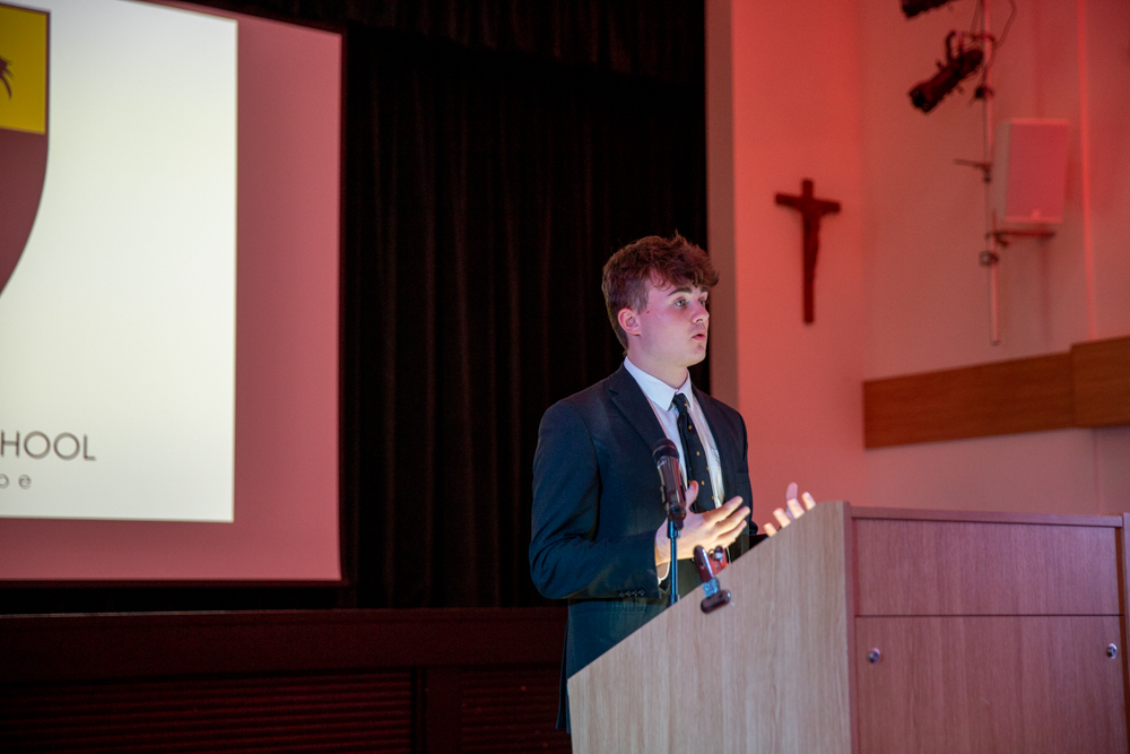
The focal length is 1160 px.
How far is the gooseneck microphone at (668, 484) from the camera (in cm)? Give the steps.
Edges: (661, 439), (681, 528)
Physical span across the view ≈ 13.6 cm
Span in the image = sqrt((681 - 661)^2 + (528 - 439)^2) = 91 px
Depth = focal length * physical span / span in the image = 1160 * 13.6 / 91 = 173.4 cm
